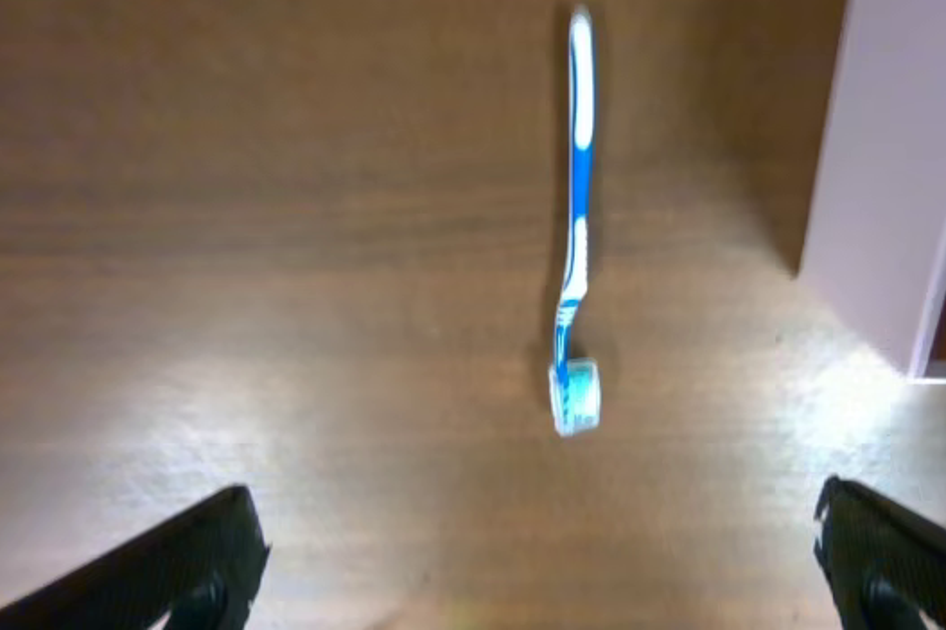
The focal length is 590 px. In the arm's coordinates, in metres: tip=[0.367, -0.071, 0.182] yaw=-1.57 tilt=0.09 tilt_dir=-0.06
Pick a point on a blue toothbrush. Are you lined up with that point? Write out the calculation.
Blue toothbrush: pixel (575, 386)
Spot straight below the gripper: (544, 236)
Offset right in the picture ~ 0.015 m
Offset up in the picture ~ -0.073 m
Picture right, in the arm's axes = (cos(yaw), sin(yaw)) = (cos(-1.57), sin(-1.57)) = (0.001, -1.000)
Picture up, in the arm's axes = (-sin(yaw), cos(yaw)) = (1.000, 0.001)
Move = offset right * picture right + offset up * picture up = 0.015 * (0.001, -1.000) + (-0.073) * (1.000, 0.001) = (-0.073, -0.015) m
Goal = tip + move = (0.367, -0.071) + (-0.073, -0.015) = (0.294, -0.086) m
Length of the move = sqrt((-0.073)**2 + (-0.015)**2) = 0.075 m
Lined up (within 0.02 m)? 0.075 >= 0.02, so no
